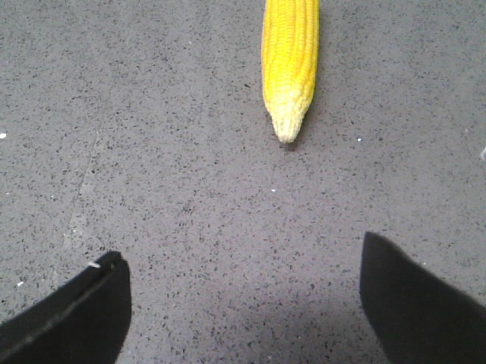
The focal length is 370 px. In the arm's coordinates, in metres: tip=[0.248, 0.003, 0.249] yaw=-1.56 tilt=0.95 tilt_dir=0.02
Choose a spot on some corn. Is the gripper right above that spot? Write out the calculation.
Corn: at (291, 20)
Where the gripper would land: (256, 349)
Error right in the image ~ 0.041 m
Error up in the image ~ 0.253 m
Image right, in the arm's axes = (cos(yaw), sin(yaw)) = (cos(-1.56), sin(-1.56)) = (0.011, -1.000)
Image up, in the arm's axes = (-sin(yaw), cos(yaw)) = (1.000, 0.011)
Move = error right * image right + error up * image up = 0.041 * (0.011, -1.000) + 0.253 * (1.000, 0.011) = (0.253, -0.038) m
New position = tip + move = (0.248, 0.003) + (0.253, -0.038) = (0.501, -0.035) m
Distance to move = sqrt(0.253**2 + (-0.038)**2) = 0.256 m
Lined up (within 0.02 m)? 0.256 >= 0.02, so no
